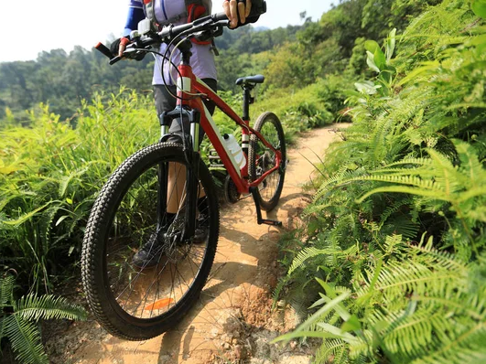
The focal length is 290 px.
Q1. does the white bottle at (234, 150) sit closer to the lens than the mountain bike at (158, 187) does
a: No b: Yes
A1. a

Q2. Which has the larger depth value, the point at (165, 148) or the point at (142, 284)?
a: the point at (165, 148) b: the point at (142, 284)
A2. b

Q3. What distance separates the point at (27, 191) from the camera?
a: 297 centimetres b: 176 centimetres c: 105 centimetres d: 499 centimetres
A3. c

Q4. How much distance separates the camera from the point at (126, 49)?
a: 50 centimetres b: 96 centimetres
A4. b

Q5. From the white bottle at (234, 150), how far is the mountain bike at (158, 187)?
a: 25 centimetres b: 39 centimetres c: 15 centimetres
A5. b

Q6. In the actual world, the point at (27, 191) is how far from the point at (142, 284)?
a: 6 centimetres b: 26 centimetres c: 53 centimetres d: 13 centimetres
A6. c

